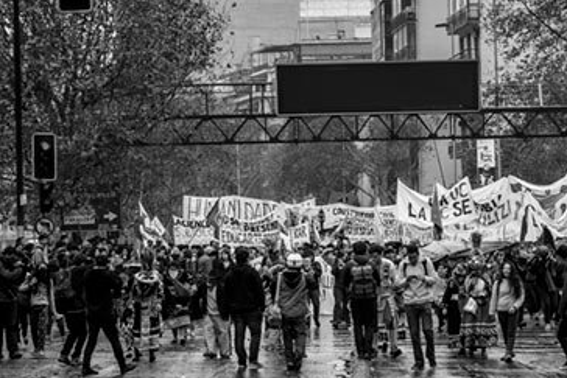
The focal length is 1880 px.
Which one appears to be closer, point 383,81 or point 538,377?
point 538,377

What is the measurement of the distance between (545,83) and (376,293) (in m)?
40.0

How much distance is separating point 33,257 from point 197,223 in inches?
907

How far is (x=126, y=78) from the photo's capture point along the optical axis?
53507 mm

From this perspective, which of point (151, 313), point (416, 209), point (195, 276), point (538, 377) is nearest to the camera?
point (538, 377)

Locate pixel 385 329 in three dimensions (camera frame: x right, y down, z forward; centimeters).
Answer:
(166, 228, 3049)

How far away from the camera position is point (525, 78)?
195 feet

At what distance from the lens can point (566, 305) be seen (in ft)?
82.7

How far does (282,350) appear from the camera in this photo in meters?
30.2

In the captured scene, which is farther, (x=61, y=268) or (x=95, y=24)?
(x=95, y=24)

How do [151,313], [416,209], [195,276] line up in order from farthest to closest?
[416,209] → [195,276] → [151,313]

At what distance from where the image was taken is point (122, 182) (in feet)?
189

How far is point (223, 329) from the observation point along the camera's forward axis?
1104 inches

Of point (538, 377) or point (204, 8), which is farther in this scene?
point (204, 8)

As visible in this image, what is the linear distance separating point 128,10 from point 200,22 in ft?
15.4

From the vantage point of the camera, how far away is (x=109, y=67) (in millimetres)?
52964

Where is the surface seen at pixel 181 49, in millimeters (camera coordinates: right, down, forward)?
(-2944, -4047, 54579)

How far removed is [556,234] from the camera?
1787 inches

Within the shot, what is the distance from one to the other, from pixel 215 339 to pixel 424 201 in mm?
20744

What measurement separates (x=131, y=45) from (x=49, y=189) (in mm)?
11346

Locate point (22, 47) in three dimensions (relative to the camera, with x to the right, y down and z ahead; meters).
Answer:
(-6.98, -3.79, 50.69)

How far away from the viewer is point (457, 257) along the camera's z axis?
35925mm

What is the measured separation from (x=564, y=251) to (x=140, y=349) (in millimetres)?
6600
